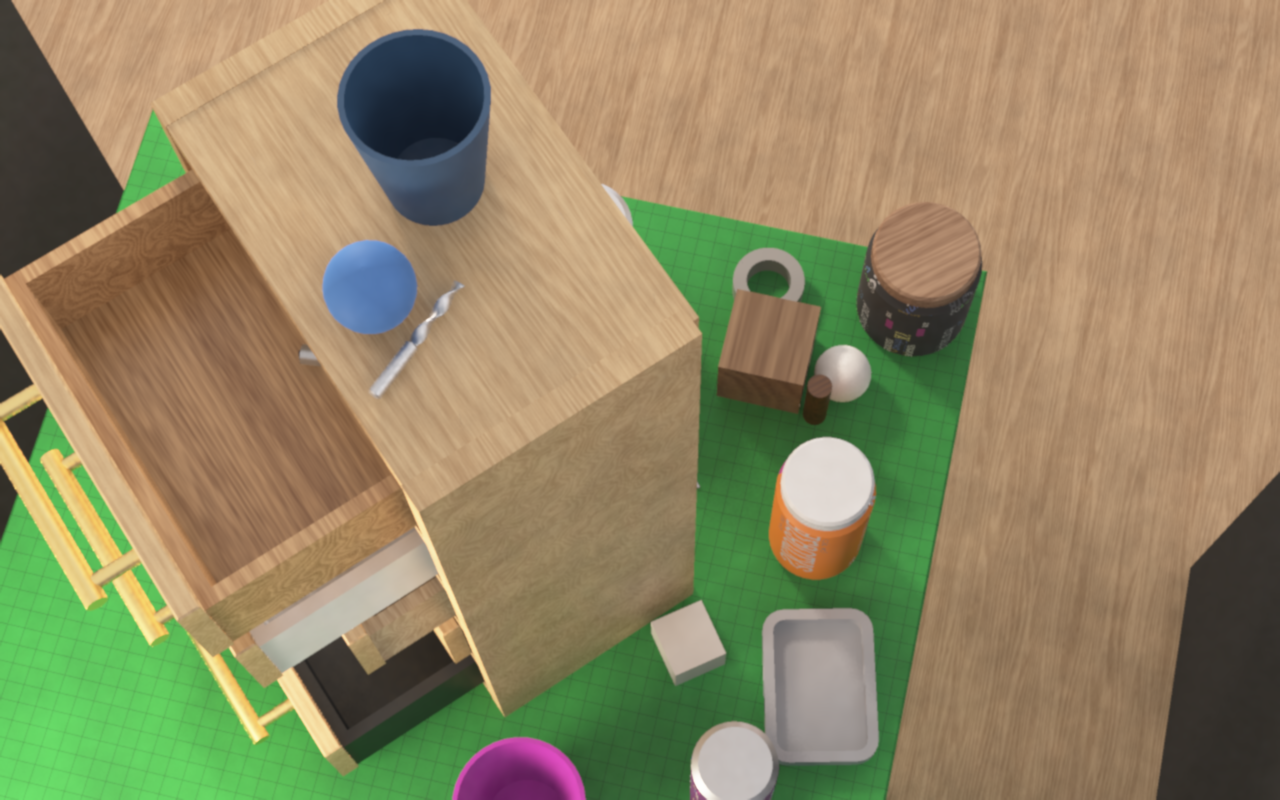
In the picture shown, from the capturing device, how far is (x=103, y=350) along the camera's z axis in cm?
103.6

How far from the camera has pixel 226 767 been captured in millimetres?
1360

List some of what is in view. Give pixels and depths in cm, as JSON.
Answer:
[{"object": "ball", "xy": [845, 372], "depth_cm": 140.7}]

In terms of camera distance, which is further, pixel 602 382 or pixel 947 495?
pixel 947 495

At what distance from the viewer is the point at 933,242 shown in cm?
136.9

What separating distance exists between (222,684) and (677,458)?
40.4 centimetres

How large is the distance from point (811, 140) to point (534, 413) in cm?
133.6

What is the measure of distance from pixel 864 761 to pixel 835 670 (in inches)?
2.53

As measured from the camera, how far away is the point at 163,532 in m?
0.94

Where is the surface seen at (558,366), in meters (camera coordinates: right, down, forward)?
(-0.037, -0.015, 0.931)

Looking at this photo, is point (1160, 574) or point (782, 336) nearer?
point (782, 336)

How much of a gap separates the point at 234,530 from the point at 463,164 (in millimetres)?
235

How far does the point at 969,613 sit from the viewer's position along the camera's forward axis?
202.7 cm

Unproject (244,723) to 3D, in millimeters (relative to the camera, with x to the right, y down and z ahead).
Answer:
(-256, 209, 1311)

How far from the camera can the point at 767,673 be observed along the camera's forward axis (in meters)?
1.36

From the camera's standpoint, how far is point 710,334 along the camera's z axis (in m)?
1.46

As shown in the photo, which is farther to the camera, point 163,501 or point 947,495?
point 947,495

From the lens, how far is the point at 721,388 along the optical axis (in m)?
1.43
